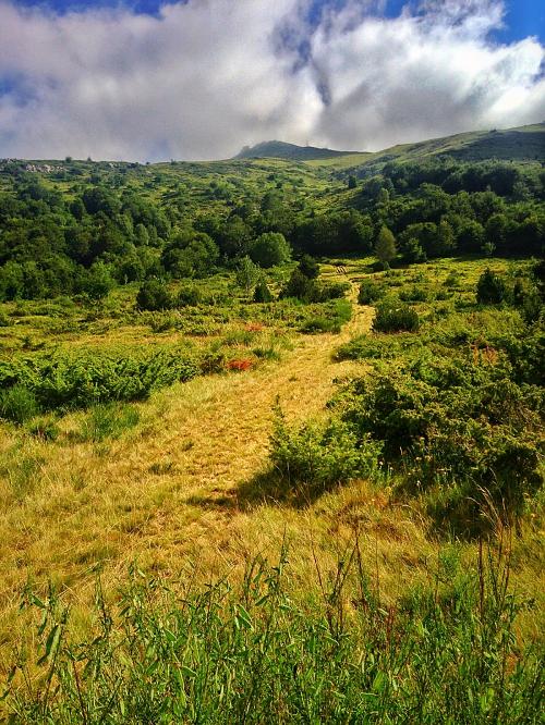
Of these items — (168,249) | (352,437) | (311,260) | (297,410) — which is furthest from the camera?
(168,249)

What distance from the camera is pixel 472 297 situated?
30.3m

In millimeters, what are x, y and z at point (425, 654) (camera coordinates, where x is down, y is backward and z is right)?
(1408, -1799, 737)

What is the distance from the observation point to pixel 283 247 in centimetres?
7419

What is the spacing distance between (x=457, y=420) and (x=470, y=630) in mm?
4084

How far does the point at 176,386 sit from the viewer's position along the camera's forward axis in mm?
11656

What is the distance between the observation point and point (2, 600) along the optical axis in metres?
3.77

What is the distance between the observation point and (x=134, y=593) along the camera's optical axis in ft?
6.16

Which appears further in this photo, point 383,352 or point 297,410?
point 383,352

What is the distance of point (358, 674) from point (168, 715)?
843 mm

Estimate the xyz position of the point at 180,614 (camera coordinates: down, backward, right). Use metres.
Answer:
(1.45, -2.14, -0.53)

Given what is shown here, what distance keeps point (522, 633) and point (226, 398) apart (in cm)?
891

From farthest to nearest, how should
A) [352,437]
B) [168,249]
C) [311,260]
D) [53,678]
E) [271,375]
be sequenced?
[168,249] → [311,260] → [271,375] → [352,437] → [53,678]

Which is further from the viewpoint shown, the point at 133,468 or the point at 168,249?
the point at 168,249

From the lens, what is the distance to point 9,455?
23.4 feet

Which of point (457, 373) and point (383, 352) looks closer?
point (457, 373)

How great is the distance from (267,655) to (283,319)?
26.2 metres

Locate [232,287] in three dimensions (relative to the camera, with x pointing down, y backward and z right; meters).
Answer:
(-10.09, -50.56, -5.38)

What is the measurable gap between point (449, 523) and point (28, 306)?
51.8 m

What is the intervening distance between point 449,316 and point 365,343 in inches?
339

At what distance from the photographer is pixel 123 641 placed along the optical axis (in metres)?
1.73

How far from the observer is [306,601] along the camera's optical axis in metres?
2.78

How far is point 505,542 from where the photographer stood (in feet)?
11.7
